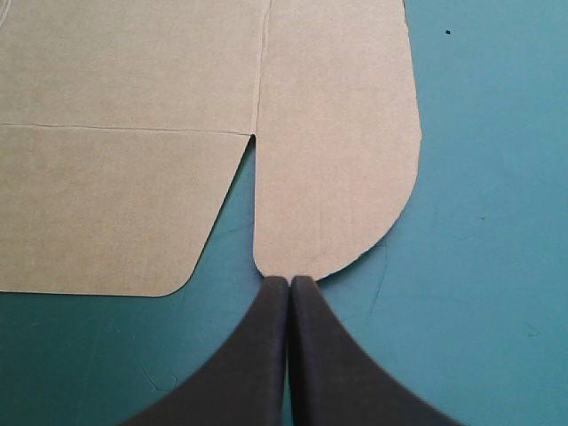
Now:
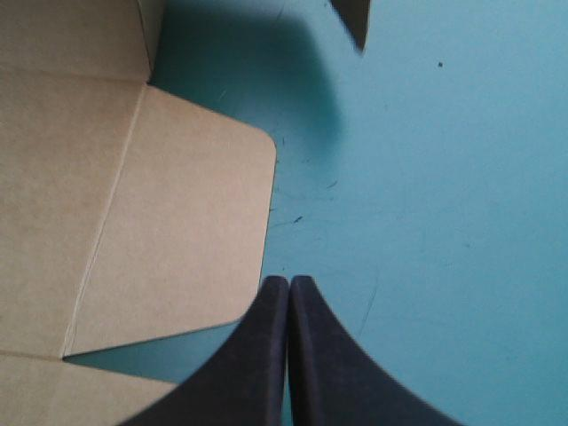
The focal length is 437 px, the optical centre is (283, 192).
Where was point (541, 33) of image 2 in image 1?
out of view
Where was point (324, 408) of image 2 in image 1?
on the gripper
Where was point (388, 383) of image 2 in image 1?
on the gripper
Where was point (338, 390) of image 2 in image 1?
on the gripper
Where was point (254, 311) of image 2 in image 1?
on the gripper
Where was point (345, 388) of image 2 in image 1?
on the gripper
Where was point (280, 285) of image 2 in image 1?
on the gripper
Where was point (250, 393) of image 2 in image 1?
on the gripper
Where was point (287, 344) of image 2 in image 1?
on the gripper
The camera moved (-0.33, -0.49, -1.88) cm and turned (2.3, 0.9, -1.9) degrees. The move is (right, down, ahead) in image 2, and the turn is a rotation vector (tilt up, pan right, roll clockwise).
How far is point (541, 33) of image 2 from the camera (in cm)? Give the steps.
Same point in image 1: out of view, so can't triangulate
Depth by eye ≈ 34.0 cm
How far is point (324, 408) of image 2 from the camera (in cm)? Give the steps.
Same point in image 1: it moves with the camera, so can't triangulate
Depth by eye ≈ 6.3 cm
